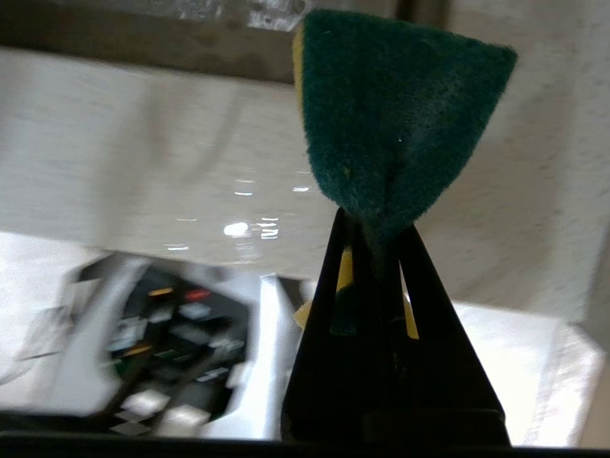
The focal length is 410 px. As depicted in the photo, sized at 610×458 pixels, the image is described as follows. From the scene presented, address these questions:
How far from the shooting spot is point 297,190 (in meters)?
0.220

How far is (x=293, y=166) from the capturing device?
0.218 m

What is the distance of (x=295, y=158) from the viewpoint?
0.712ft

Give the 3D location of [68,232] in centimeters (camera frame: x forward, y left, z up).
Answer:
(24.7, 13.8, -0.2)

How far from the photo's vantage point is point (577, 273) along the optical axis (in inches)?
8.22

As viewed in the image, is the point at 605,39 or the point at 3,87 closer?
the point at 605,39

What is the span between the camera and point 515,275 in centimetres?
21.3

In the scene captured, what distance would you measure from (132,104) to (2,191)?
0.323ft

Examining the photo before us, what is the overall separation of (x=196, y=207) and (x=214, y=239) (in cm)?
2.0

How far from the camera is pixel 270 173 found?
22.0 cm

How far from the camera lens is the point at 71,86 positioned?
227 millimetres

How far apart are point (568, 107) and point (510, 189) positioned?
4.9 cm

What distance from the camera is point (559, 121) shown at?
0.198 metres

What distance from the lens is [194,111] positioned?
218 mm

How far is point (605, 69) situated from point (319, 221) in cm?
16.3

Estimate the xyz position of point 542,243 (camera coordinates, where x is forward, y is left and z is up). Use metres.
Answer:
(0.208, -0.126, -0.007)

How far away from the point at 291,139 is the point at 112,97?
0.324ft

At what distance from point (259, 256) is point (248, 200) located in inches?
1.25

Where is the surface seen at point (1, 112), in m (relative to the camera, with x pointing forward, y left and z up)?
(0.237, 0.169, 0.065)

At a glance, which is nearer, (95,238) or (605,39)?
(605,39)
